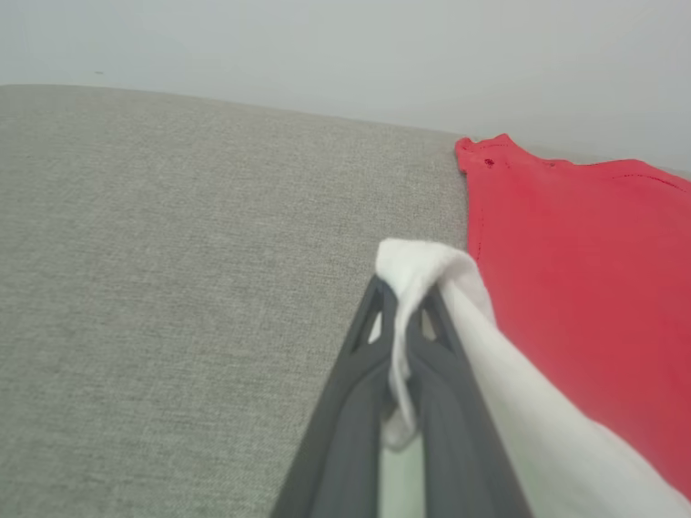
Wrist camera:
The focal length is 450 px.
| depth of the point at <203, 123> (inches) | 14 |
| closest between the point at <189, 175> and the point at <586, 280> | point at <586, 280> |
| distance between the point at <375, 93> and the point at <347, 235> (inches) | 14 |
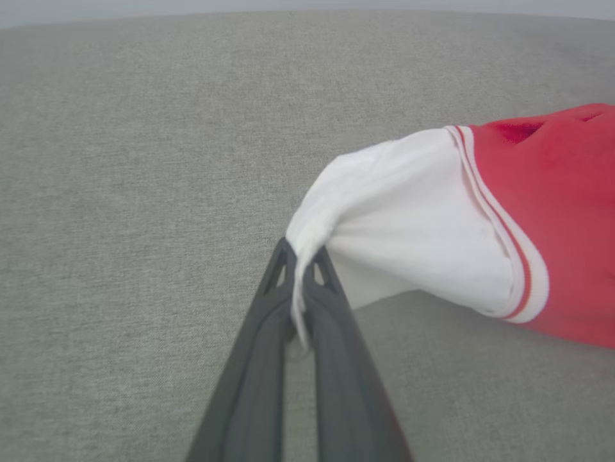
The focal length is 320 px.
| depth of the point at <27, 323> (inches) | 6 |
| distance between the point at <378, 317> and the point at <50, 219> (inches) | 8 |
